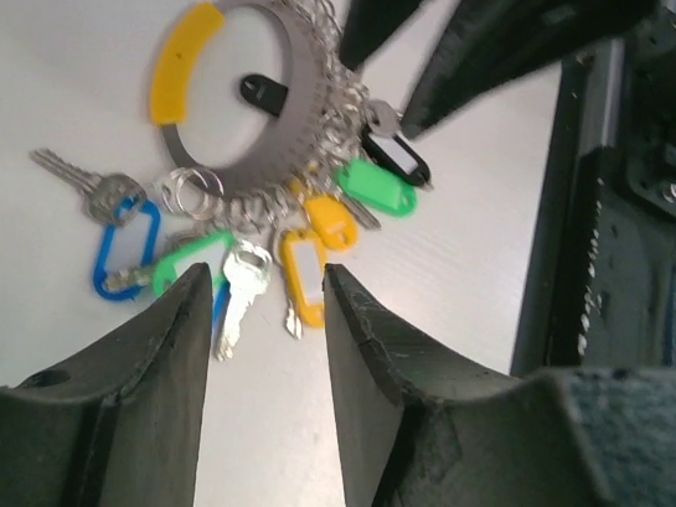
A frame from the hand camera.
Operator: To guard the silver key near (107, 190) against a sideways collision with the green tag near (367, 181), on which side of the silver key near (107, 190) should a bumper go, left or right?
Robot: Right.
Operator: Suppose someone exchanges the positions of the silver key near (107, 190) and the green tag near (367, 181); where would the silver key near (107, 190) sit relative to the green tag near (367, 181) in the photo, left or right?
Robot: Right.
